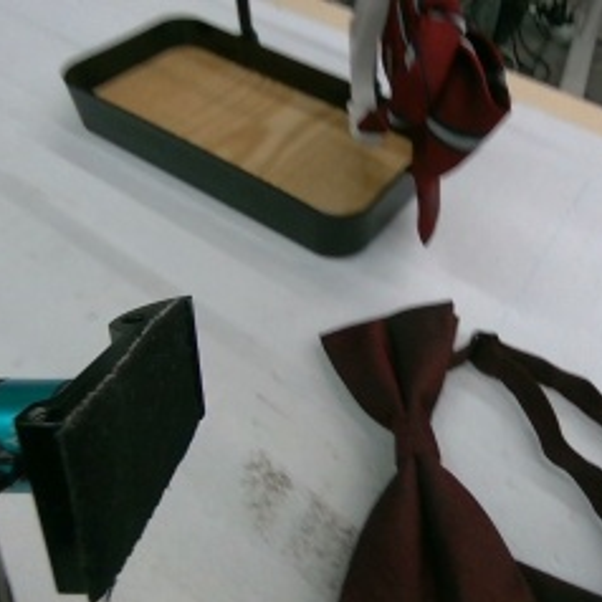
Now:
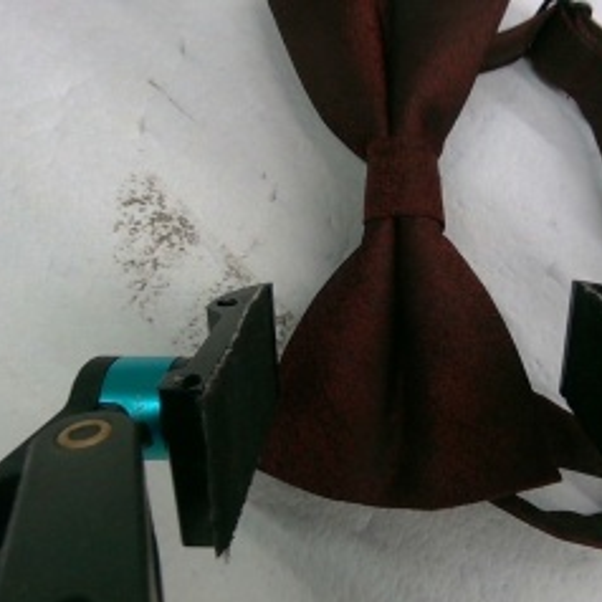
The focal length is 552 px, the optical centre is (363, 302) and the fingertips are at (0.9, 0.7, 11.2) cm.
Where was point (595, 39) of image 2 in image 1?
[503, 350]
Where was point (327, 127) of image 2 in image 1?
[365, 411]
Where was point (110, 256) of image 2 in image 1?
[240, 502]
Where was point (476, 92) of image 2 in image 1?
[446, 382]
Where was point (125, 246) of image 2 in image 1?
[249, 495]
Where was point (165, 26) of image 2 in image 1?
[264, 364]
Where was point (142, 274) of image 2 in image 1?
[260, 511]
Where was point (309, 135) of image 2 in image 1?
[353, 417]
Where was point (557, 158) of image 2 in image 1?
[498, 415]
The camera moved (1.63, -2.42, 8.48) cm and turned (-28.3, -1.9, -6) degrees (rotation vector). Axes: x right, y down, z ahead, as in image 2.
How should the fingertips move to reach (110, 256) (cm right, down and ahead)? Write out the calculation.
Same point in image 1: (240, 502)
Lens distortion: small
Corrected for the turn = (240, 502) rotated by (28.3, 1.9, 6) degrees = (259, 209)
Shift in x = 259 − 110 = 149 px
Pixels from centre = 259 − 363 = -104 px
Depth = (focal length × move right − pixels from centre × move ahead) ÷ shift = (552 × 1.63 − (-104) × 8.48) ÷ 149 = (899.76 − (-881.92)) ÷ 149 = 1781.68 ÷ 149 = 12.0 cm
Right of the camera = (x − centre x) × depth ÷ focal length = (110 − 363) × 12.0 ÷ 552 = -5.5 cm
Down from the camera = (y − centre y) × depth ÷ focal length = (256 − 302) × 12.0 ÷ 552 = -1.0 cm
Offset = (right, down, depth) − fingertips = (-5.5, -1.0, 12.0) − (0.9, 0.7, 11.2) = (-6.4, -1.7, 0.8) cm
Between the fingers? no
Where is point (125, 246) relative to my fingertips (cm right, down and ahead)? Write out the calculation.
Same point in image 1: (249, 495)
Lens distortion: small
Corrected for the turn = (249, 495) rotated by (28.3, 1.9, 6) degrees = (268, 203)
Shift in x = 268 − 125 = 143 px
Pixels from centre = 268 − 363 = -95 px
Depth = (focal length × move right − pixels from centre × move ahead) ÷ shift = (552 × 1.63 − (-95) × 8.48) ÷ 143 = (899.76 − (-805.6)) ÷ 143 = 1705.36 ÷ 143 = 11.9 cm
Right of the camera = (x − centre x) × depth ÷ focal length = (125 − 363) × 11.9 ÷ 552 = -5.1 cm
Down from the camera = (y − centre y) × depth ÷ focal length = (246 − 302) × 11.9 ÷ 552 = -1.2 cm
Offset = (right, down, depth) − fingertips = (-5.1, -1.2, 11.9) − (0.9, 0.7, 11.2) = (-6.0, -1.9, 0.7) cm
Between the fingers? no
